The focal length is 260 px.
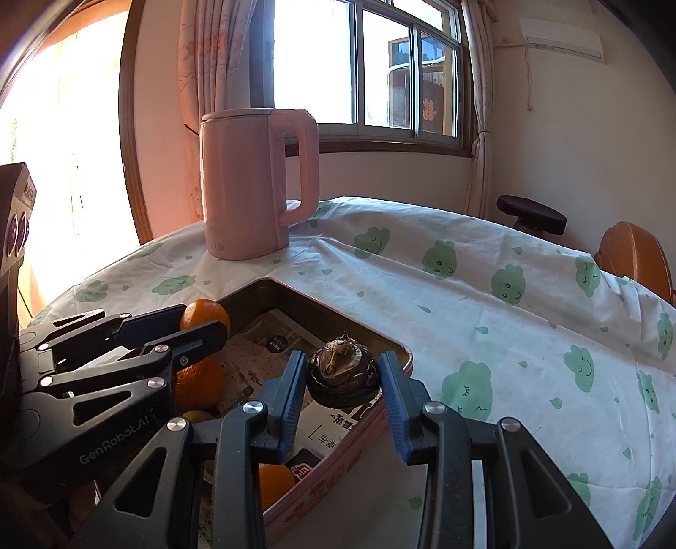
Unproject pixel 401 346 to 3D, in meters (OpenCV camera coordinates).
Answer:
(0.037, 0.034, 0.152)

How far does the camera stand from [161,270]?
0.32 m

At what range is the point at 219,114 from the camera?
0.25 m

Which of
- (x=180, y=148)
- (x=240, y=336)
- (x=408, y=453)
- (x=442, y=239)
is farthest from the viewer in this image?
(x=180, y=148)

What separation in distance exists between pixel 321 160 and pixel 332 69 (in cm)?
55.4

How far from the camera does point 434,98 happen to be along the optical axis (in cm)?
146.6

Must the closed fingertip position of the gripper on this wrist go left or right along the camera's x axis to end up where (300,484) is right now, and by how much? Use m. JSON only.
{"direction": "left", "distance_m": 0.018}

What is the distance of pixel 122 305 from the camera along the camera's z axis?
252 millimetres

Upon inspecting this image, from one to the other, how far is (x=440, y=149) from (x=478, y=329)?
5.944ft

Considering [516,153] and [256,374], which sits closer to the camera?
[256,374]

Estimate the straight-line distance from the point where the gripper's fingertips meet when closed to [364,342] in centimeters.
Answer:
4.7

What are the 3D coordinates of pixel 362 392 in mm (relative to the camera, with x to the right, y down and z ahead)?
(10, 47, 113)

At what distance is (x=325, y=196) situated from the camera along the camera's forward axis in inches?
48.80

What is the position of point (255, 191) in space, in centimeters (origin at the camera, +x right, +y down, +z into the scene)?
(-11.4, -13.3, 31.5)

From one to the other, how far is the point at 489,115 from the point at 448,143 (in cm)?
49.3

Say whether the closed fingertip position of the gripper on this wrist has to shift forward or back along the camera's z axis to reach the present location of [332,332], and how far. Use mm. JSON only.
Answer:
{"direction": "forward", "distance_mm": 66}

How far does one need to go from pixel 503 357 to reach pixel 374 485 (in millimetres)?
153

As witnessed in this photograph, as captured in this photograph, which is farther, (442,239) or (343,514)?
(442,239)

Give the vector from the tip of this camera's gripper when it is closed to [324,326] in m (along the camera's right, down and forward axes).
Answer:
(-0.014, -0.009, 0.071)

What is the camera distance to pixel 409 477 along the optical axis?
4.71 inches

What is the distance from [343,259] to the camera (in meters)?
0.33

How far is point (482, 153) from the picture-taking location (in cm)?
168.9

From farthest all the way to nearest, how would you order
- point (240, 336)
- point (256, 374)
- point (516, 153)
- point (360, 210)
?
point (516, 153), point (360, 210), point (240, 336), point (256, 374)

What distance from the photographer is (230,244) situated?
1.117 feet

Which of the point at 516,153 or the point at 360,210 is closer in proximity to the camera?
the point at 360,210

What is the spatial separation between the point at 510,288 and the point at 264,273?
302 mm

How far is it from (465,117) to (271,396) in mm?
2381
